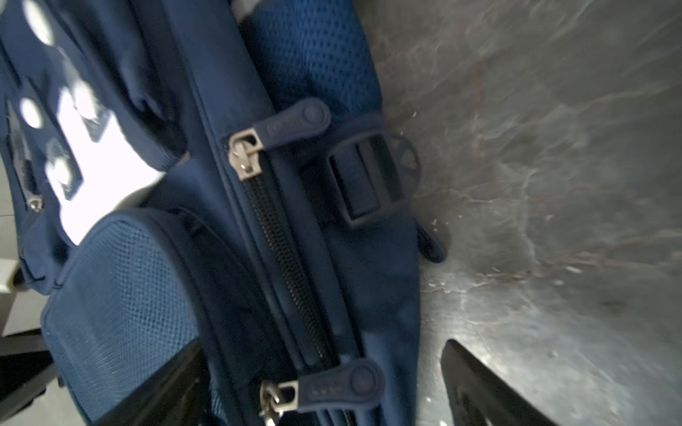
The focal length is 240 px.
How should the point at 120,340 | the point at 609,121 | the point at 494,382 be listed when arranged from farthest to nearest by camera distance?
the point at 120,340
the point at 609,121
the point at 494,382

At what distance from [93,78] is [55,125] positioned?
0.199 ft

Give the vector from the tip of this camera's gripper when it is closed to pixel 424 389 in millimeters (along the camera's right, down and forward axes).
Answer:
(57, 46, 45)

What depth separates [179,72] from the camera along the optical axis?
0.10 meters

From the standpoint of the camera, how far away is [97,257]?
12.5 cm

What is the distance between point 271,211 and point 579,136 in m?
0.12

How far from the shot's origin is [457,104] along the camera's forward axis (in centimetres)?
11.6

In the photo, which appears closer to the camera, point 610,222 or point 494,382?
point 494,382

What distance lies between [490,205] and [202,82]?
134mm

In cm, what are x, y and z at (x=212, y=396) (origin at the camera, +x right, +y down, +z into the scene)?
(-4.2, 6.3, 8.7)

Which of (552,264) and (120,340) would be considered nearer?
(552,264)

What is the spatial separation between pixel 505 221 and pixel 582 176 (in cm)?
3.0

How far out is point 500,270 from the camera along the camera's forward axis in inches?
4.48

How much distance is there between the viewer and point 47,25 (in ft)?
0.34

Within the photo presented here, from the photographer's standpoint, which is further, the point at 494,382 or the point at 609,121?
the point at 609,121

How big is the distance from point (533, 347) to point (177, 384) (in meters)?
0.15

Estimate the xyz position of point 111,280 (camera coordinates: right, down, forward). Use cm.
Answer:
(-11.0, 3.2, 12.1)

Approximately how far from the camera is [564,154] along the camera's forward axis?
98 millimetres

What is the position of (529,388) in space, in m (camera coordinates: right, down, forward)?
(0.095, 0.078, 0.113)

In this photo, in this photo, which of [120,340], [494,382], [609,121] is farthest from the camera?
[120,340]

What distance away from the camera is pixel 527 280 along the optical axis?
0.11 meters

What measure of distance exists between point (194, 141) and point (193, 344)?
0.07 metres

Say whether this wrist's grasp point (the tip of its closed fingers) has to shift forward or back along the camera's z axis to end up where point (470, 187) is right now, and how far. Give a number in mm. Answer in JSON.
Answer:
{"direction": "forward", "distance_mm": 22}

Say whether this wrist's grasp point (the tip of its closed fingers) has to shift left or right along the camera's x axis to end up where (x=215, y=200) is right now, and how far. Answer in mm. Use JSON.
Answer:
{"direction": "left", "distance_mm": 45}

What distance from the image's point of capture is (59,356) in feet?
0.59

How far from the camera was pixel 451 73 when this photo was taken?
0.12 meters

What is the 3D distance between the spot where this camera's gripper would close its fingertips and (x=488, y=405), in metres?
0.05
